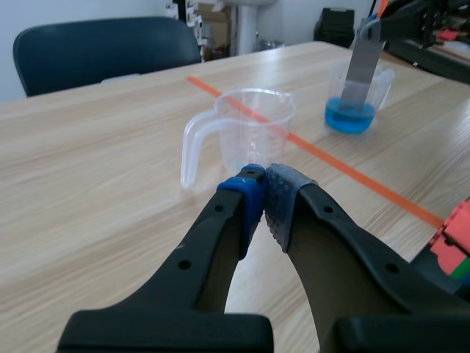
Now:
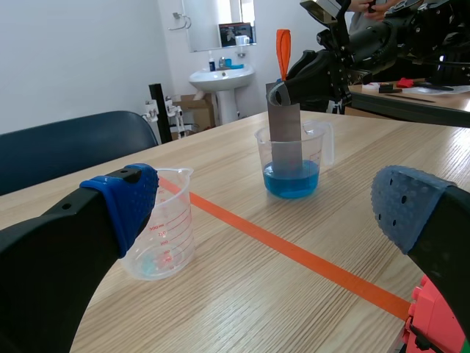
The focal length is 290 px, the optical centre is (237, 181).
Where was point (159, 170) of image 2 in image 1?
[262, 91]
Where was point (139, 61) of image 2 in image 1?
out of view
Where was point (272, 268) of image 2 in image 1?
[341, 183]
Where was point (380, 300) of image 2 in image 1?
[421, 214]
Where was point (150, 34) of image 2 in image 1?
out of view
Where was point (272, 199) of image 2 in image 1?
[330, 131]
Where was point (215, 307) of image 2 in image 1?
hidden
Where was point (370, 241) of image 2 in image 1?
[413, 175]
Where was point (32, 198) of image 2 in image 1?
[107, 95]
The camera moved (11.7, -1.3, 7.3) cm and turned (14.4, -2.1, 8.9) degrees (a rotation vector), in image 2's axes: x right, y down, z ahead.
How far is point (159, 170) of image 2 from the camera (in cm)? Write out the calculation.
Match in image 1: (262, 91)
Lens distortion: small
Without the rotation = (262, 91) rotated by (-14.4, 2.1, -8.9) degrees = (263, 163)
Parallax in x = 263 - 159 = 104 px
Pixels from centre = 263 - 237 = 26 px
Depth = (focal length * move right - pixels from centre * move ahead) / parallax = (290 * 11.7 - 26 * 7.3) / 104 = (3393 - 189.8) / 104 = 3203.2 / 104 = 30.8 cm
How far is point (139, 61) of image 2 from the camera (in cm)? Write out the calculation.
Match in image 1: out of view, so can't triangulate
Depth ≈ 227.8 cm
